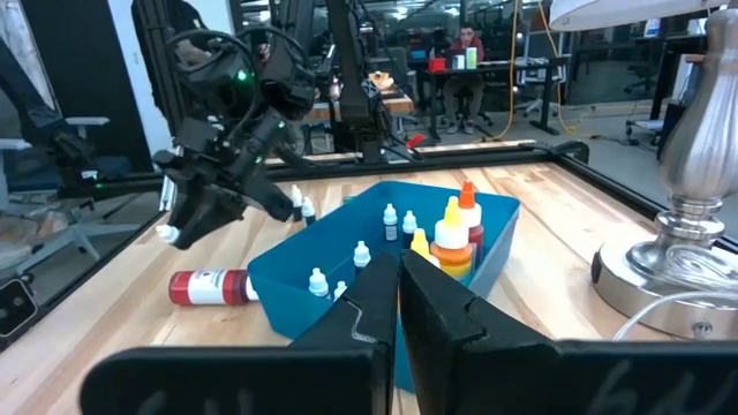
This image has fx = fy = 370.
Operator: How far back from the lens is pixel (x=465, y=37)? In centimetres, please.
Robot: 350 cm.
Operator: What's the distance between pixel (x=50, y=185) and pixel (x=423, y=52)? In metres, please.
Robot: 3.11 m.
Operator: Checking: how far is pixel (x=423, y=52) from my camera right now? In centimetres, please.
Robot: 367 cm.
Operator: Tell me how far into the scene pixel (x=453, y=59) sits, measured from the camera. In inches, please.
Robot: 137 in.
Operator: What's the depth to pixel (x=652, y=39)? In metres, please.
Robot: 3.82 m.
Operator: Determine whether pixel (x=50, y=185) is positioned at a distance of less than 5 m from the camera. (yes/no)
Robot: Yes.
